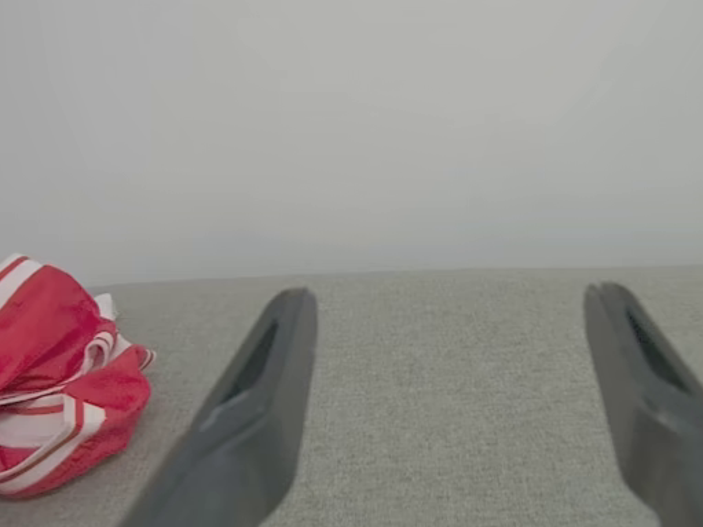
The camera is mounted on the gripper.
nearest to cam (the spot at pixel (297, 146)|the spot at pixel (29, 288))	spot at pixel (29, 288)
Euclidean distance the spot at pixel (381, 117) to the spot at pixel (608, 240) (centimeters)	25
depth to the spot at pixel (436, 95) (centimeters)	56
